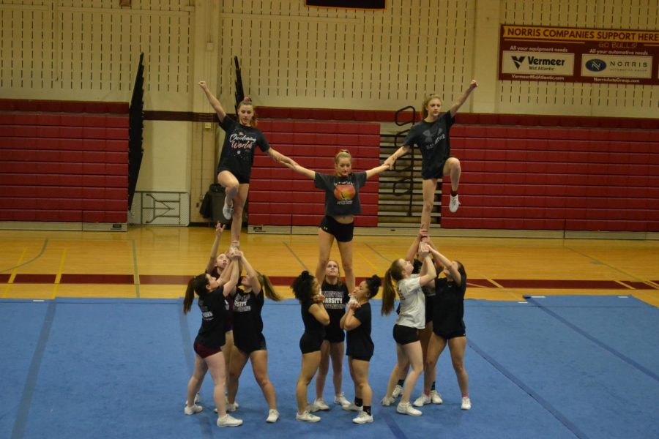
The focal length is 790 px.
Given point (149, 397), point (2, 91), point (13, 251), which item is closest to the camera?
point (149, 397)

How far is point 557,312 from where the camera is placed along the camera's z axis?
38.0ft

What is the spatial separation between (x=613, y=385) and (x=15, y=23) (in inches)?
616

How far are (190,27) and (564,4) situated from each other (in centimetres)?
926

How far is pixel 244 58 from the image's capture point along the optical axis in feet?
63.1

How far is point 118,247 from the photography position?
1620 centimetres

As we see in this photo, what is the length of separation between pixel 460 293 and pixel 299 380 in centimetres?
189

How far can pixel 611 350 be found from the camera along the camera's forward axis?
990 centimetres

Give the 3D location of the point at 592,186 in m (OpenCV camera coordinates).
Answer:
(6.46, -0.80, 19.52)

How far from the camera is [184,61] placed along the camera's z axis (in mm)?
19109

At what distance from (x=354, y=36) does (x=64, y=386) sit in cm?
1331

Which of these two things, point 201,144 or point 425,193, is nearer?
point 425,193

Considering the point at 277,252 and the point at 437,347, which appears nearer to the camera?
the point at 437,347

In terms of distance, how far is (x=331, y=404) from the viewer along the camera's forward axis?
314 inches

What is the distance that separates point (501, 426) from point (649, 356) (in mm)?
3237

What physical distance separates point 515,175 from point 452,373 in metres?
11.0

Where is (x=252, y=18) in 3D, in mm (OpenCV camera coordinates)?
(-1840, -4833, 19078)

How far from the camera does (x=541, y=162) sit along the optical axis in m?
19.3

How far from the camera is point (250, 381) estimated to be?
8.71 metres

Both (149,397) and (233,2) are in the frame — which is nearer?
(149,397)

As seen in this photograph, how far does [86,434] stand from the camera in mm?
6910

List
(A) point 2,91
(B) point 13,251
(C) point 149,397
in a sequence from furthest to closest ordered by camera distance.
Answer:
(A) point 2,91
(B) point 13,251
(C) point 149,397

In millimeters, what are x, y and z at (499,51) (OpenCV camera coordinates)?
(4189, -4153, 19609)
